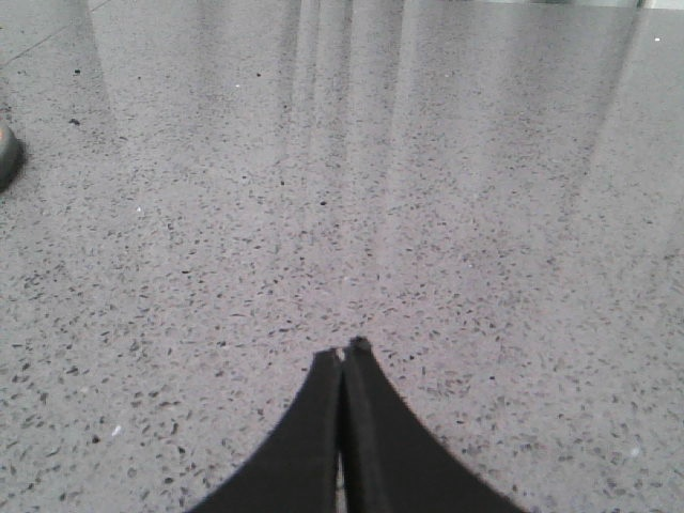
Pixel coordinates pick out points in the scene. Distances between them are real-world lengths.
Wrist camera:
How far does the point at column 512, row 414 sit from the point at column 295, row 472? Roughly is fine. Spell it out. -> Eleven centimetres
How far off is the point at column 424, row 173 from whoever took this picture? Roughly is fine. Spell it out. -> Twenty-seven centimetres
How far does the point at column 561, row 108 lie from the point of view of this shot? Roughly is fine. Spell it out. -> Thirty-five centimetres
